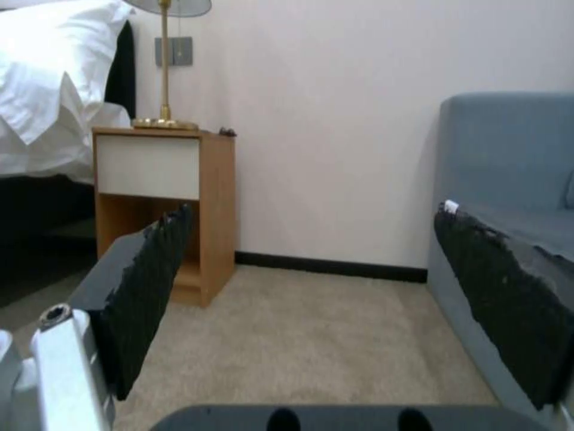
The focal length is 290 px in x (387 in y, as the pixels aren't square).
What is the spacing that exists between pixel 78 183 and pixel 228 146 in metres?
0.54

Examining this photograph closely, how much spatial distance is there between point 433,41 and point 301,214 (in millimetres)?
740

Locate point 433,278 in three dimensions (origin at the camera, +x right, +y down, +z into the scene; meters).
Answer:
(0.552, 0.179, 1.100)

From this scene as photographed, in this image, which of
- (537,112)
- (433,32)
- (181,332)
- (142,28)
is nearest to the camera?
(181,332)

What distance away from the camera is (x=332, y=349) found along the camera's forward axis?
805 mm

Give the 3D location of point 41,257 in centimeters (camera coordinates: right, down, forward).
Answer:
(-113.4, 14.6, 133.0)

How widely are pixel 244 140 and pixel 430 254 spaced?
0.86m

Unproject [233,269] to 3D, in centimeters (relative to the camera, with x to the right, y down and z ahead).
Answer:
(-23.0, 17.1, 123.0)

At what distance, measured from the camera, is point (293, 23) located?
1224mm

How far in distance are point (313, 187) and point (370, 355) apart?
0.62 m

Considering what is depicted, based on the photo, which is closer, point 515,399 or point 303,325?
point 515,399

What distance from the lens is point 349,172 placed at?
1.24 metres

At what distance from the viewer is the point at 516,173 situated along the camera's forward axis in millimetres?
987

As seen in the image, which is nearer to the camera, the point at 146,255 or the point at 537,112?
the point at 146,255

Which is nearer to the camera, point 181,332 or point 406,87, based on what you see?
point 181,332

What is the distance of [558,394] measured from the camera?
0.08 m

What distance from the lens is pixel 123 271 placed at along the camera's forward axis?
0.252 feet

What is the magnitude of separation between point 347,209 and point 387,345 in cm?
51.5

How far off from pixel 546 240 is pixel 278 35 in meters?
1.07

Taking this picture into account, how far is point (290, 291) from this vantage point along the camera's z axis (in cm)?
111.3

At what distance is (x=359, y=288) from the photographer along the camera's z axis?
1.16 meters

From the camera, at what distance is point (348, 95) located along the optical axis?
1212mm

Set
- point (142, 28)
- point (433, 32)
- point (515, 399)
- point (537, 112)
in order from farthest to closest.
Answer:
point (142, 28) → point (433, 32) → point (537, 112) → point (515, 399)
